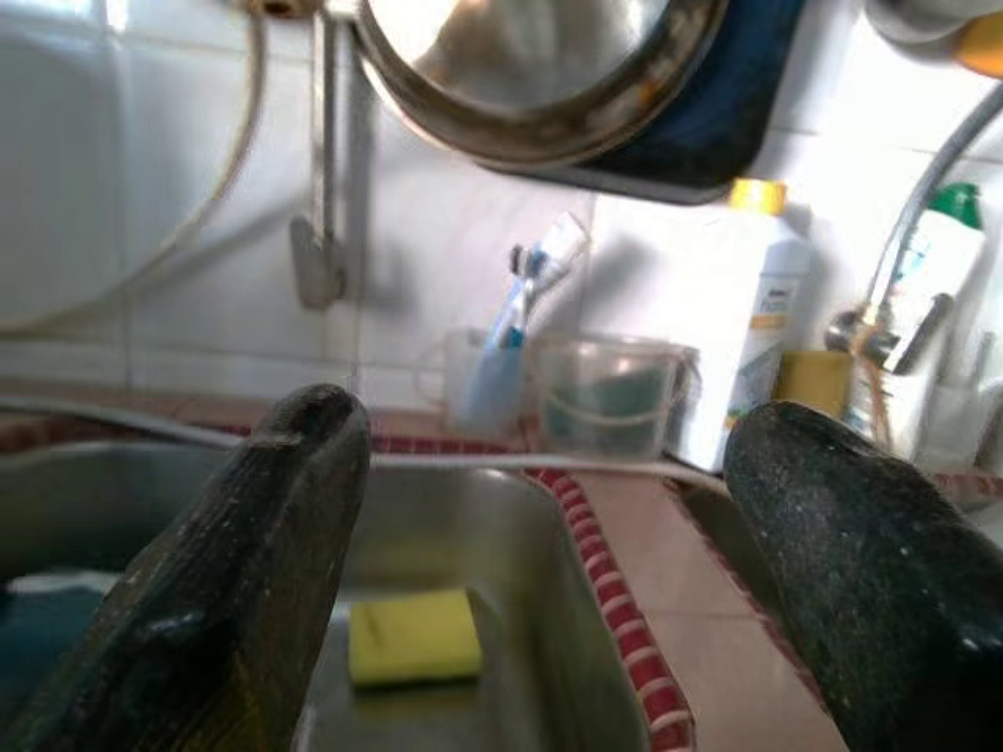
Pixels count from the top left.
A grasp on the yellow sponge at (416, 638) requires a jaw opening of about 6.4 cm.
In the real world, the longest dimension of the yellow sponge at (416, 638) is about 9.3 cm.
